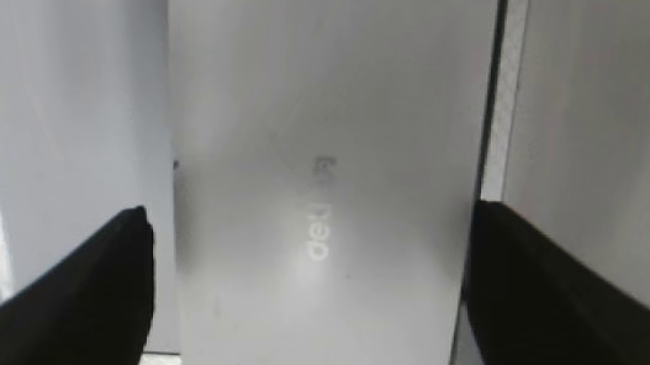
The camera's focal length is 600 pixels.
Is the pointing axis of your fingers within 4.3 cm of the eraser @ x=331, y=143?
Yes
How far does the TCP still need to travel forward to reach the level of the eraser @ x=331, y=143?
1.2 cm
